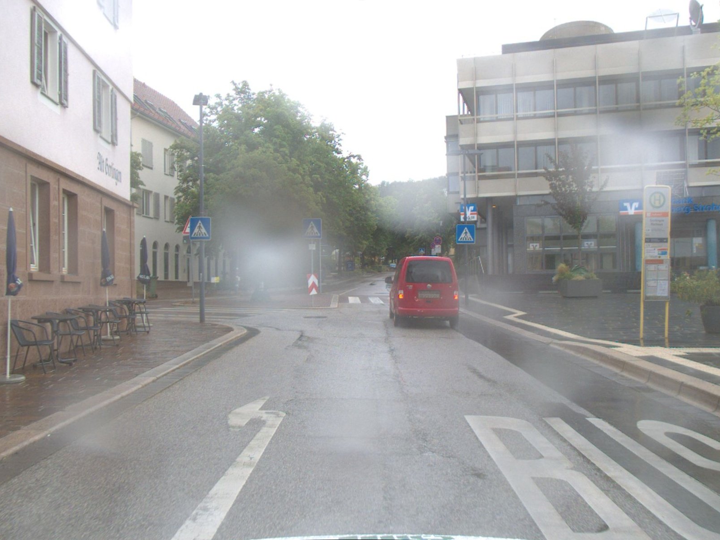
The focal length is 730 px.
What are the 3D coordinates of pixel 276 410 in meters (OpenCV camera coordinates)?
(-0.90, 1.45, 7.88)

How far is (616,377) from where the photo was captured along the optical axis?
417 inches

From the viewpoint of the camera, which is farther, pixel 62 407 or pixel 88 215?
pixel 88 215

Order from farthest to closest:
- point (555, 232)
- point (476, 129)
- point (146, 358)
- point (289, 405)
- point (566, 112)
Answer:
point (566, 112) > point (476, 129) > point (555, 232) > point (146, 358) > point (289, 405)

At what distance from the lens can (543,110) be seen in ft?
150

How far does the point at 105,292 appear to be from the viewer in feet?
50.4

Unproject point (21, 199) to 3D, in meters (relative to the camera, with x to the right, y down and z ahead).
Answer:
(-5.18, -1.03, 11.09)

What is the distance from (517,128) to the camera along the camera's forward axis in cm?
4621

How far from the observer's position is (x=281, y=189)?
29769mm

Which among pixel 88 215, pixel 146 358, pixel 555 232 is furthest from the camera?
pixel 555 232

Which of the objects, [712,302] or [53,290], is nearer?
[53,290]

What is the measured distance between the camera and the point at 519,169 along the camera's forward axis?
46.6 metres

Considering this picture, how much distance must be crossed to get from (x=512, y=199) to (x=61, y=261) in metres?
40.4

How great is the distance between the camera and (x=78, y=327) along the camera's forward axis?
1288cm

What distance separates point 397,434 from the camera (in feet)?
22.4

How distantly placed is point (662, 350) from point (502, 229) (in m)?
45.1

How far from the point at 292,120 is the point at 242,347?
32.0 metres

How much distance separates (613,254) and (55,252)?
3404cm

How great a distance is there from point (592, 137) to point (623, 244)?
8.49 m

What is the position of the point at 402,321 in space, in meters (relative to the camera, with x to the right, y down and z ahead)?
(1.10, 1.26, 18.68)

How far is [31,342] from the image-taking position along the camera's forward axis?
34.6ft

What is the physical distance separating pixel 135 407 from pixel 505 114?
41607mm

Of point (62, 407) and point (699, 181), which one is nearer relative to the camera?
point (62, 407)
